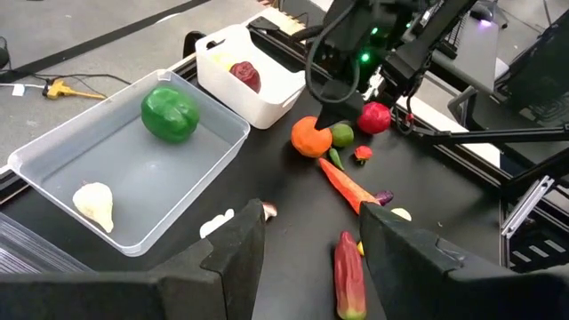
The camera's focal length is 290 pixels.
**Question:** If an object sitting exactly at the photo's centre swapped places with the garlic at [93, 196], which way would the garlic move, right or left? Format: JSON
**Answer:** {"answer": "right"}

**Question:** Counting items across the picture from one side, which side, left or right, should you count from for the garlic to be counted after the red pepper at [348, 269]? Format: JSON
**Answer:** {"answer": "right"}

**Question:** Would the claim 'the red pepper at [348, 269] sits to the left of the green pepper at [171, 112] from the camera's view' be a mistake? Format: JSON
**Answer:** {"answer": "yes"}

